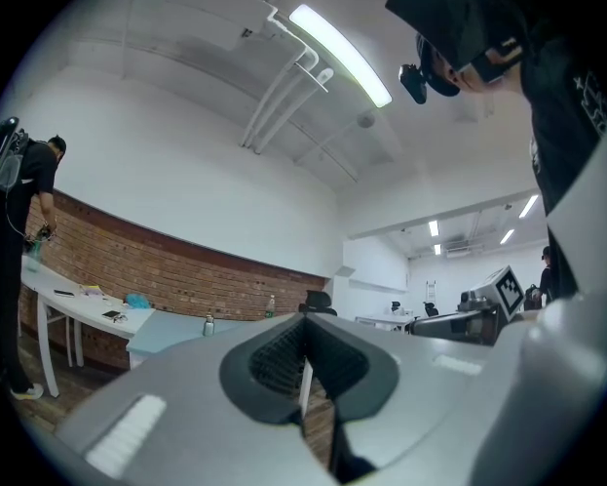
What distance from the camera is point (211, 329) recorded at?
32.06 inches

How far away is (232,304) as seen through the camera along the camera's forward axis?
4.411 feet

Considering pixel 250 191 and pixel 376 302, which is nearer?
pixel 250 191

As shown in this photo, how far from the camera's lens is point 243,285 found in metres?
1.460

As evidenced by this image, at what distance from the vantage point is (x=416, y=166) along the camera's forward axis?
1.664 m

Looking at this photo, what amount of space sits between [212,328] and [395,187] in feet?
8.441

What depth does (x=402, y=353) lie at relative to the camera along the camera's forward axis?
0.048 metres

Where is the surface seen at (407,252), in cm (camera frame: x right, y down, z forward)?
(397.4, 34.8, 497.2)

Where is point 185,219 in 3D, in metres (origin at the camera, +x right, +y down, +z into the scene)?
(-1.028, -0.210, 1.094)

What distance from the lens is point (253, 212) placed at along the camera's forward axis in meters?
1.557

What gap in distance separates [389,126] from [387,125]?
0.059 m

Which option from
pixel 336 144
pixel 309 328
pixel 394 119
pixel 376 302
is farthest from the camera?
pixel 376 302

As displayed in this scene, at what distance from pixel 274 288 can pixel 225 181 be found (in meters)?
1.309

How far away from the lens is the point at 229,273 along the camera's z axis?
139.5 cm

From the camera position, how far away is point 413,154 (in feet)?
5.638

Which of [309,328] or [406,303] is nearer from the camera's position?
[309,328]

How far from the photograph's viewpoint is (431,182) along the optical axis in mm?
1478

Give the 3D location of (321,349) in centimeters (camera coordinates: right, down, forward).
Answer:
(1.2, 7.2, 8.7)

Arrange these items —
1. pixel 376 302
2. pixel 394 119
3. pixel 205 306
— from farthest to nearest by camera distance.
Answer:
pixel 376 302
pixel 394 119
pixel 205 306

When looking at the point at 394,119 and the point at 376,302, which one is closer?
the point at 394,119

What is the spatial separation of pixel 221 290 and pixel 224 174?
3.917ft

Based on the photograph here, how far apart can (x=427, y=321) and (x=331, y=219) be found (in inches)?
93.19

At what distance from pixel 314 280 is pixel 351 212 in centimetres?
126.5
